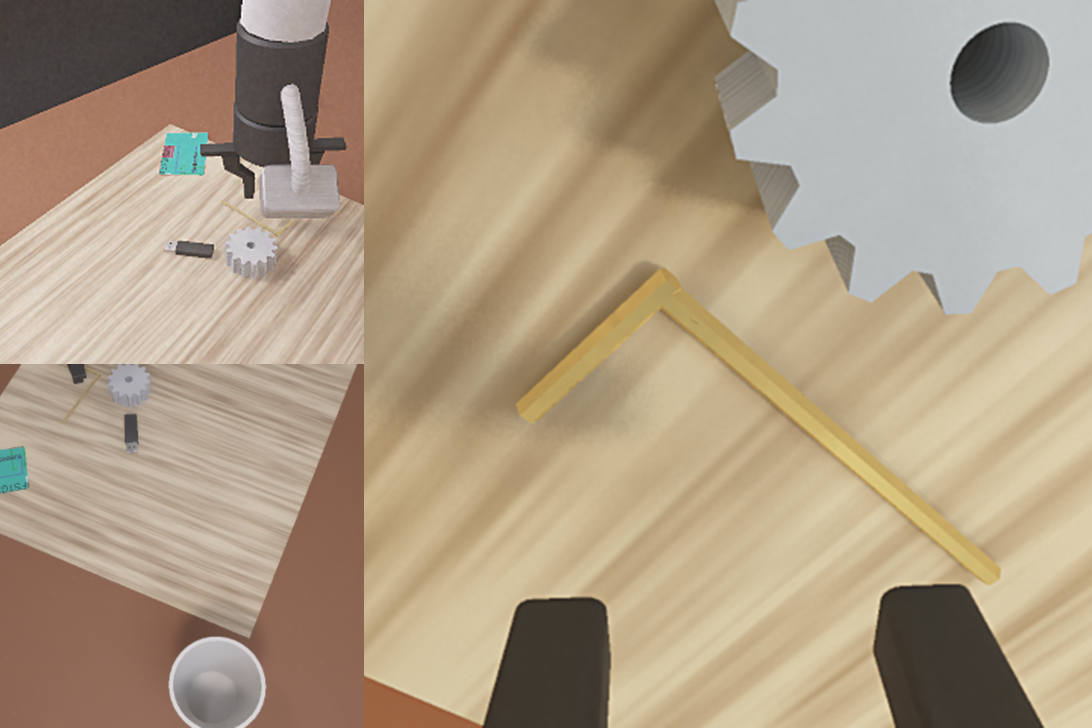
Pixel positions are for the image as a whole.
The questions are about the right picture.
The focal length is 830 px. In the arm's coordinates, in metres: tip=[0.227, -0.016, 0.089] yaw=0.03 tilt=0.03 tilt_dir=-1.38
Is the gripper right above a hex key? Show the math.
Hex key: pixel (766, 384)
Going straight down, the gripper lands at: (718, 435)
Offset right in the image ≈ 0.006 m
Offset up in the image ≈ 0.011 m
Image right, in the arm's axes = (cos(yaw), sin(yaw)) = (cos(0.03), sin(0.03)) = (1.000, 0.030)
Image up, in the arm's axes = (-sin(yaw), cos(yaw)) = (-0.030, 1.000)
Move = offset right × image right + offset up × image up = 0.006 × (1.000, 0.030) + 0.011 × (-0.030, 1.000) = (0.006, 0.011) m
New position = tip + move = (0.227, -0.016) + (0.006, 0.011) = (0.233, -0.005) m
Length of the move = √(0.006² + 0.011²) = 0.013 m
Lined up (within 0.02 m)? 0.013 < 0.02, so yes
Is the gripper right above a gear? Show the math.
Gear: pixel (934, 164)
Going straight down, the gripper lands at: (718, 435)
Offset right in the image ≈ 0.018 m
Offset up in the image ≈ 0.046 m
Image right, in the arm's axes = (cos(yaw), sin(yaw)) = (cos(0.03), sin(0.03)) = (1.000, 0.030)
Image up, in the arm's axes = (-sin(yaw), cos(yaw)) = (-0.030, 1.000)
Move = offset right × image right + offset up × image up = 0.018 × (1.000, 0.030) + 0.046 × (-0.030, 1.000) = (0.017, 0.047) m
New position = tip + move = (0.227, -0.016) + (0.017, 0.047) = (0.244, 0.031) m
Length of the move = √(0.017² + 0.047²) = 0.050 m
Lined up (within 0.02 m)? 0.050 ≥ 0.02, so no
